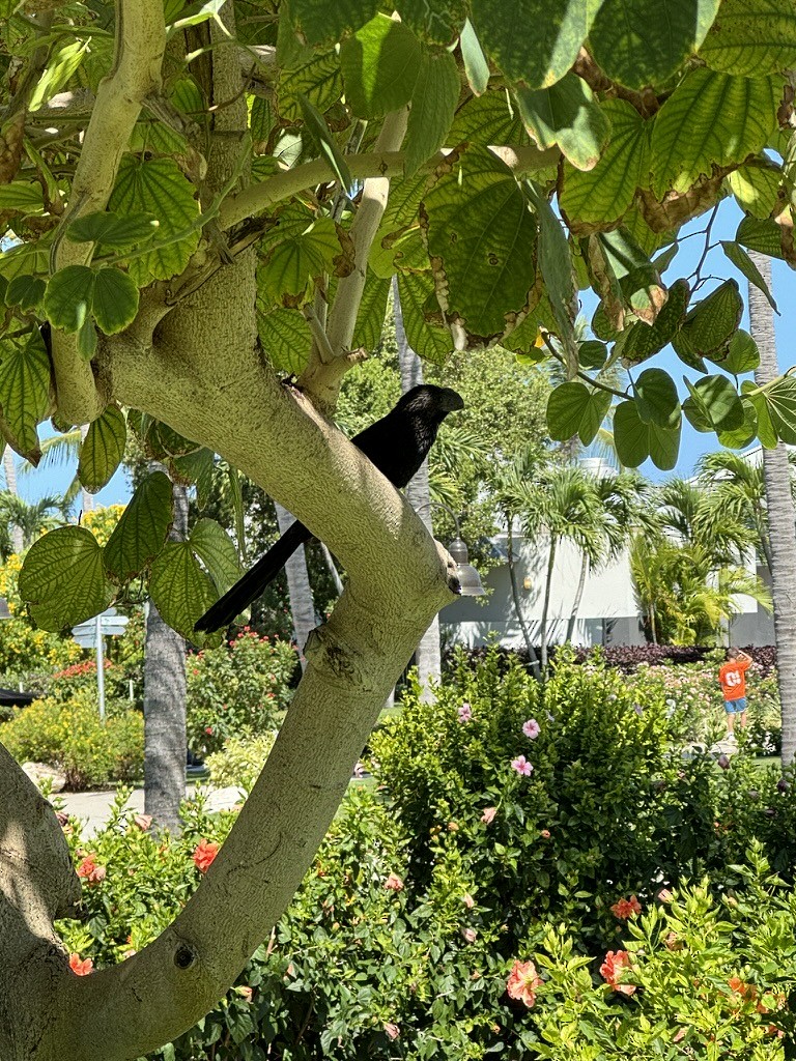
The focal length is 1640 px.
The z-distance from the camera to the tree branch at column 359, row 171 is 6.1 feet.
